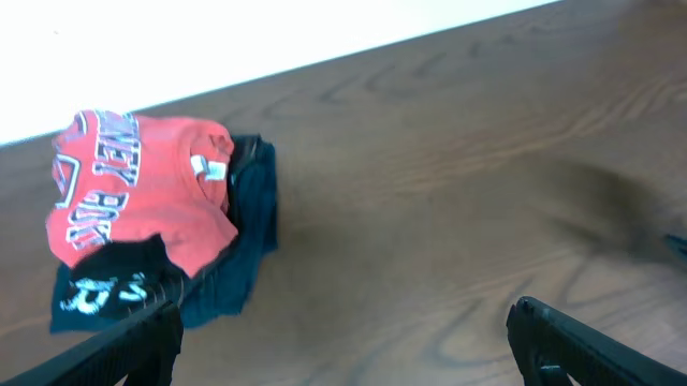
How far is pixel (484, 322) from where the picture was taken, in inches?
17.9in
What distance is pixel (267, 189) from the camera at, in inches?
19.9in
Estimate the camera's range to pixel (378, 269). Use inches.
19.4in
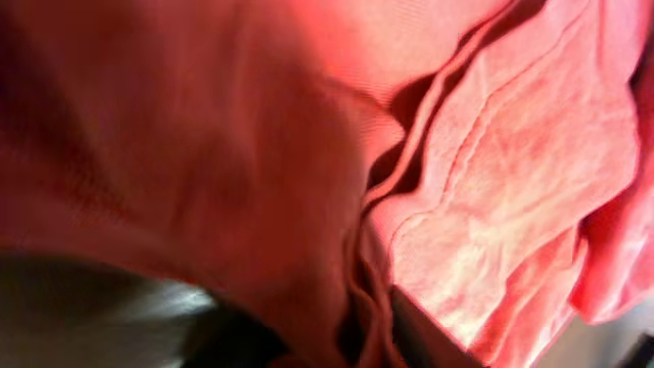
How far is pixel (366, 122) from where the picture was taken, in inches?
3.5in
What distance is pixel (288, 216) from the camera at, in inches?
3.1in
Estimate the camera's range to pixel (398, 166). Use inches.
3.9in
